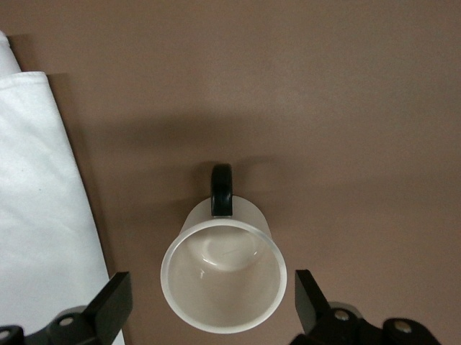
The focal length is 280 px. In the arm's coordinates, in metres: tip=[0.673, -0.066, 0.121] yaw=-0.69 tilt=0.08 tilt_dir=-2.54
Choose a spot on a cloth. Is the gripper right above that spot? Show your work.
Cloth: pixel (53, 271)
Spot straight below the gripper: (222, 209)
Gap right in the image ≈ -0.185 m
Gap up in the image ≈ -0.070 m
Image right, in the arm's axes = (cos(yaw), sin(yaw)) = (cos(-0.69), sin(-0.69)) = (0.771, -0.637)
Image up, in the arm's axes = (-sin(yaw), cos(yaw)) = (0.637, 0.771)
Move = gap right × image right + gap up × image up = -0.185 × (0.771, -0.637) + (-0.070) × (0.637, 0.771) = (-0.187, 0.064) m
New position = tip + move = (0.673, -0.066) + (-0.187, 0.064) = (0.486, -0.002) m
Distance to move = √((-0.187)² + 0.064²) = 0.198 m
Lined up (within 0.02 m)? 0.198 ≥ 0.02, so no
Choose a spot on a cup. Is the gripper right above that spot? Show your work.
Cup: pixel (223, 274)
Spot straight below the gripper: (222, 209)
Gap right in the image ≈ 0.000 m
Gap up in the image ≈ -0.069 m
Image right, in the arm's axes = (cos(yaw), sin(yaw)) = (cos(-0.69), sin(-0.69)) = (0.771, -0.637)
Image up, in the arm's axes = (-sin(yaw), cos(yaw)) = (0.637, 0.771)
Move = gap right × image right + gap up × image up = 0.000 × (0.771, -0.637) + (-0.069) × (0.637, 0.771) = (-0.044, -0.053) m
New position = tip + move = (0.673, -0.066) + (-0.044, -0.053) = (0.629, -0.119) m
Distance to move = √((-0.044)² + (-0.053)²) = 0.069 m
Lined up (within 0.02 m)? 0.069 ≥ 0.02, so no
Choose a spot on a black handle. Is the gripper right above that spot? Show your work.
Black handle: pixel (221, 175)
Spot straight below the gripper: (222, 209)
Gap right in the image ≈ 0.002 m
Gap up in the image ≈ 0.046 m
Image right, in the arm's axes = (cos(yaw), sin(yaw)) = (cos(-0.69), sin(-0.69)) = (0.771, -0.637)
Image up, in the arm's axes = (-sin(yaw), cos(yaw)) = (0.637, 0.771)
Move = gap right × image right + gap up × image up = 0.002 × (0.771, -0.637) + 0.046 × (0.637, 0.771) = (0.031, 0.034) m
New position = tip + move = (0.673, -0.066) + (0.031, 0.034) = (0.704, -0.032) m
Distance to move = √(0.031² + 0.034²) = 0.046 m
Lined up (within 0.02 m)? 0.046 ≥ 0.02, so no
